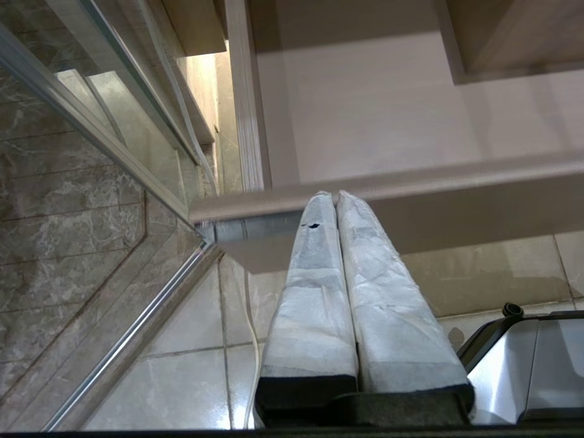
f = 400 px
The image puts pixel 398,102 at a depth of 44.5 cm.
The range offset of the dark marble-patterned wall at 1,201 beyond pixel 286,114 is 19.8 cm.
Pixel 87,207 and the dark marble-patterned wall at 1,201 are 14.1 cm apart.
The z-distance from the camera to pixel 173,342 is 59.7 cm.
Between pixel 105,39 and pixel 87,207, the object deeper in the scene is pixel 87,207.
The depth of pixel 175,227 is 62.5 cm.
